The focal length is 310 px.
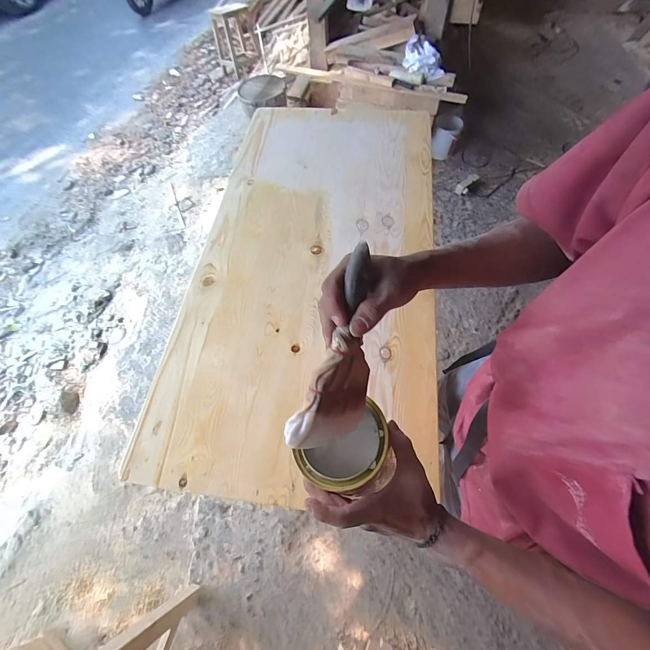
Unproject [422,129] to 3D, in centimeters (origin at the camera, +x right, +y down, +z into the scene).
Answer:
(31.0, -62.7, 100.4)

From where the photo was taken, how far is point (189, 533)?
1186mm

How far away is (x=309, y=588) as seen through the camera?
1.090 metres

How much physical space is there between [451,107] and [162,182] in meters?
2.074

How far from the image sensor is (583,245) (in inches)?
12.58

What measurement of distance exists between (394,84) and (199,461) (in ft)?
6.968

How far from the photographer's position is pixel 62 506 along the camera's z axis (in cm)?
128.4

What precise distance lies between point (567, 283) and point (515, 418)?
13.7 cm

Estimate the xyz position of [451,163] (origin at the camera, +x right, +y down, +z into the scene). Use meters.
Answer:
(0.848, -1.085, 2.106)

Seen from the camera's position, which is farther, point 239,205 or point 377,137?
point 377,137

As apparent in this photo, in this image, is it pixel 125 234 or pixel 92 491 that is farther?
pixel 125 234

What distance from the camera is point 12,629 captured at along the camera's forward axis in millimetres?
1109

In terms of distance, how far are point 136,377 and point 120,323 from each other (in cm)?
40.1

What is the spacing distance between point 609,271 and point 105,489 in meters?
1.703

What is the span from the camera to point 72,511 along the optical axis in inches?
50.09

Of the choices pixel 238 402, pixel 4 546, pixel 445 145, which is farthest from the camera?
pixel 445 145

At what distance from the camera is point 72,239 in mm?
2213

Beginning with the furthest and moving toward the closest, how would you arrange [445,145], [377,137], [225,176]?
[225,176]
[445,145]
[377,137]

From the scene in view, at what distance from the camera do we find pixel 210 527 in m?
1.177

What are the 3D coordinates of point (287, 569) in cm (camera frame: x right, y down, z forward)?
(-13.5, 87.0, 111.7)

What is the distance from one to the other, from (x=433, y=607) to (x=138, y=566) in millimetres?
1075

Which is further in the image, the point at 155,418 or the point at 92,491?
the point at 92,491

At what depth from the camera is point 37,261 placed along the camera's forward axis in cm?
213.2
